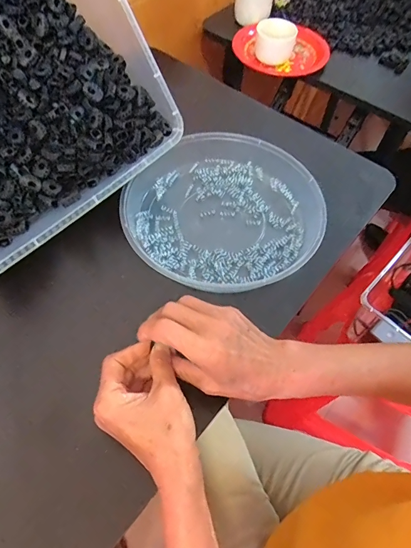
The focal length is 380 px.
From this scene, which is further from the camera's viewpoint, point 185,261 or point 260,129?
point 260,129

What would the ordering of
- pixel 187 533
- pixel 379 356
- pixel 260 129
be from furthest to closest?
1. pixel 260 129
2. pixel 379 356
3. pixel 187 533

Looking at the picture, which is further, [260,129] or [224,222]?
[260,129]

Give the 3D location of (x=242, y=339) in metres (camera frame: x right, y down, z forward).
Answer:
(0.030, 0.053, 0.308)

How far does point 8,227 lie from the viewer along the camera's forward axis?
37.7 centimetres

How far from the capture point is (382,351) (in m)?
0.346

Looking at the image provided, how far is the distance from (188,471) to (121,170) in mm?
312

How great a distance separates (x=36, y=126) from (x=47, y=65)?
6.6 centimetres

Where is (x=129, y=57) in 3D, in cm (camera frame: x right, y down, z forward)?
(-8.6, -24.4, 42.5)

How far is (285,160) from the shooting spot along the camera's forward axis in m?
0.493

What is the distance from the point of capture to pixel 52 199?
40.9 centimetres

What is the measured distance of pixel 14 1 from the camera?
397 mm

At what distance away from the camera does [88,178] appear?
16.80 inches

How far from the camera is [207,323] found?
304mm

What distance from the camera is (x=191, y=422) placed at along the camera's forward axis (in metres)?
0.296

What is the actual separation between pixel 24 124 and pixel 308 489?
1.774 ft

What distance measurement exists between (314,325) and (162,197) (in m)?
0.874

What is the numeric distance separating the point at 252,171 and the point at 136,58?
0.643ft

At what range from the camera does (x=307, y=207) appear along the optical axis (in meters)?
0.470

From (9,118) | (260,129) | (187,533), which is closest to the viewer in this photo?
(187,533)

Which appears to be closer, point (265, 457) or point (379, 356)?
point (379, 356)

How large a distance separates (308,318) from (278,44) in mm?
804

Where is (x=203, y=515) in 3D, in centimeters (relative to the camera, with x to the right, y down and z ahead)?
(-0.1, 17.8, 27.8)
